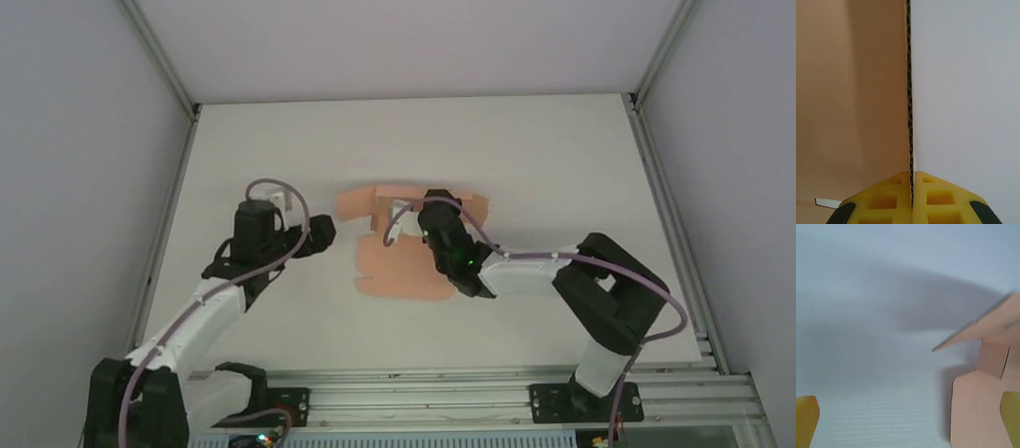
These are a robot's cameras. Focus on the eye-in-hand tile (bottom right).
gripper to the paper box near x=979, y=410: go left or go right?

right

The paper box near x=979, y=410 relative to the end effector axis, up/down, as seen from the wrist camera, in inches? Leave out the unit. Count down as positive.

4.9

gripper pushed 10 inches where it points... still short of the paper box near x=979, y=410?

No

